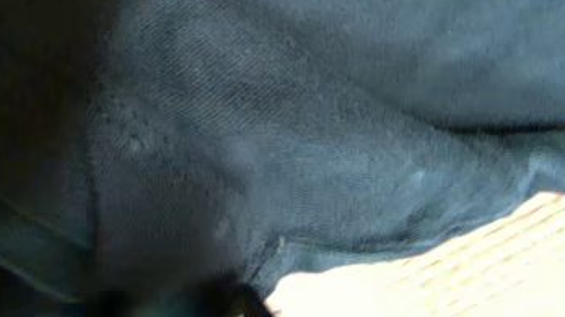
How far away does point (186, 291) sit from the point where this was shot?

126 millimetres

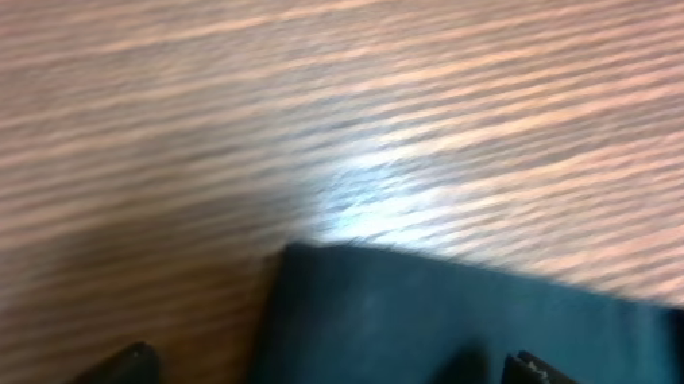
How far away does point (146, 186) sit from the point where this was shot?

108 millimetres

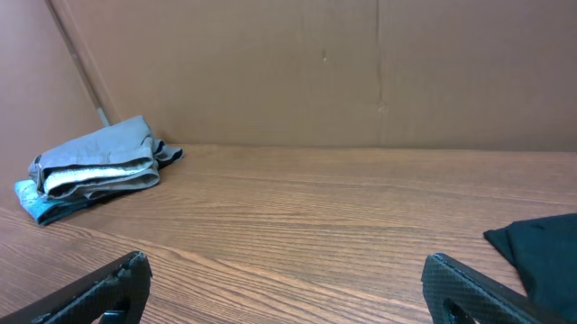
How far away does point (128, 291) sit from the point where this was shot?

82 millimetres

